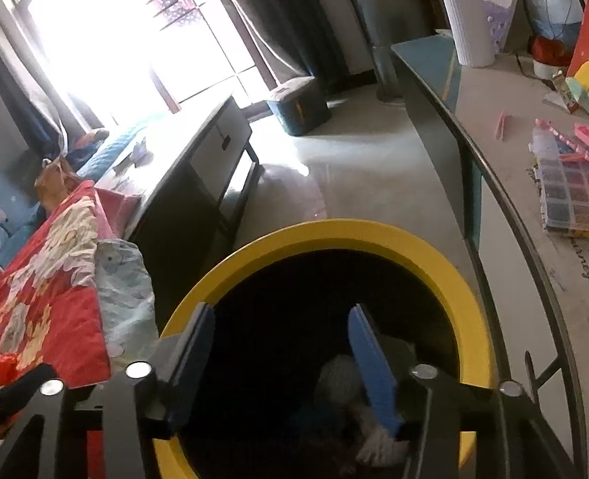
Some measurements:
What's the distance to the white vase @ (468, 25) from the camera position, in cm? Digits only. 47.9
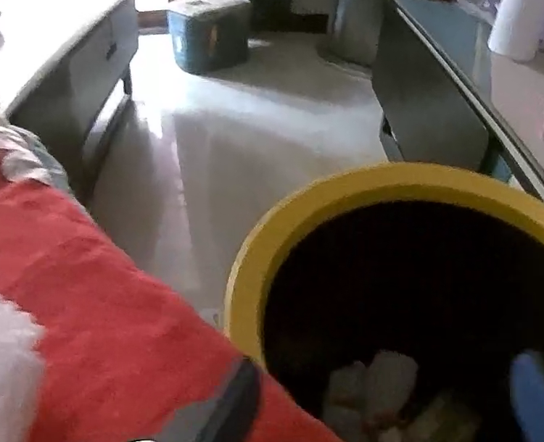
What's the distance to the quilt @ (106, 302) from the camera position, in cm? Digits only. 15.9
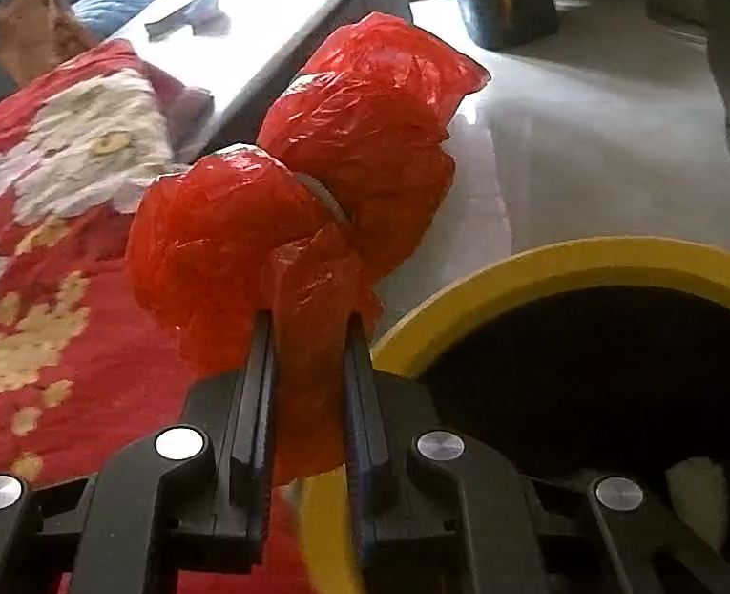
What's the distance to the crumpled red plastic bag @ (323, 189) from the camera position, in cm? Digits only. 13.0
